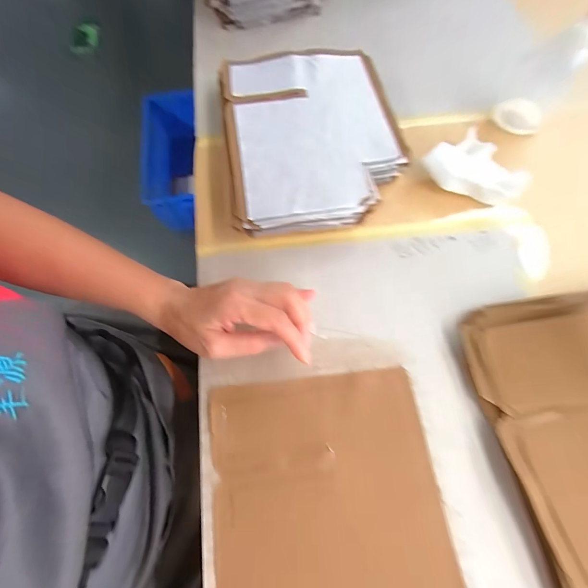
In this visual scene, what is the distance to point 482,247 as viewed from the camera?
1.152ft

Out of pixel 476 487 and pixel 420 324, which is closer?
pixel 476 487

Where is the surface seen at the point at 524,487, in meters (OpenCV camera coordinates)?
(0.190, 0.159, 0.258)

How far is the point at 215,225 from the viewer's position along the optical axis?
0.366 m

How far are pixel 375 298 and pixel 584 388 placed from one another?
0.190 m

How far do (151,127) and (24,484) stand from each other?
4.018 feet

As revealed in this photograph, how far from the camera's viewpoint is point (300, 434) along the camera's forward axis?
0.287 m

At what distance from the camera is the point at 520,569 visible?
24.5 cm

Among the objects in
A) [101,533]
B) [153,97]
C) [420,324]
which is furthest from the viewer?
[153,97]

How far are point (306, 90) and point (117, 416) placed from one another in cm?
40.6

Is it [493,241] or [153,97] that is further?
[153,97]

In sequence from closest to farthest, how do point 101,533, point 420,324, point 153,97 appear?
1. point 101,533
2. point 420,324
3. point 153,97

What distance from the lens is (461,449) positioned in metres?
0.278

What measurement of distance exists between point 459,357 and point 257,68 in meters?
0.413

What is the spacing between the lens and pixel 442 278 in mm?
341

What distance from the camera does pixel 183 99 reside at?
3.401ft

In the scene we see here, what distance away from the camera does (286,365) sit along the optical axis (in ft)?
1.001

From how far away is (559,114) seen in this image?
37.9cm

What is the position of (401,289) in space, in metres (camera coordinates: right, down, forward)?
(0.117, -0.004, 0.340)

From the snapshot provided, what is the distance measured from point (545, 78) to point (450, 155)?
0.471 feet

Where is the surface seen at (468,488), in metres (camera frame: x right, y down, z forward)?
(0.149, 0.167, 0.268)

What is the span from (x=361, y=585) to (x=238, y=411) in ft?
0.550
